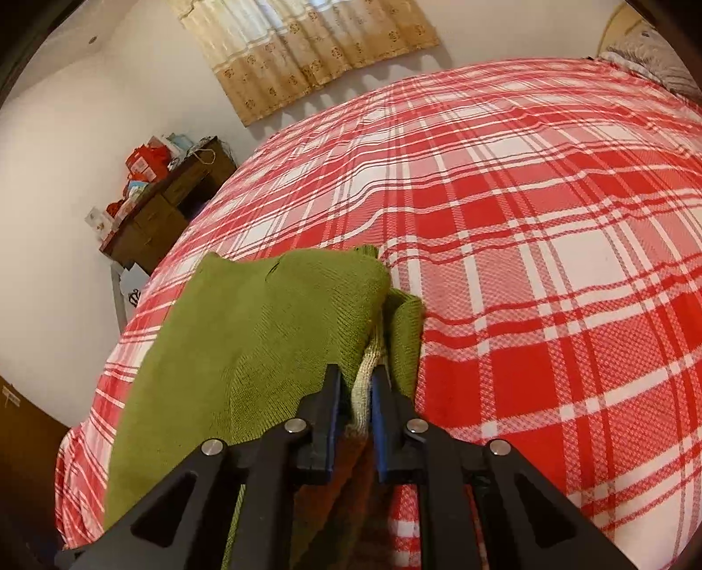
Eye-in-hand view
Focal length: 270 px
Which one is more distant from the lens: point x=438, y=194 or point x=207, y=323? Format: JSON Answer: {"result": "point x=438, y=194"}
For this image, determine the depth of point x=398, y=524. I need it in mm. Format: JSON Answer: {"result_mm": 72}
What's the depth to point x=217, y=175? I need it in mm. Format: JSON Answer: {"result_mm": 1745}
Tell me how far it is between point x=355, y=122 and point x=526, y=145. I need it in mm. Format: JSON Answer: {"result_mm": 401}
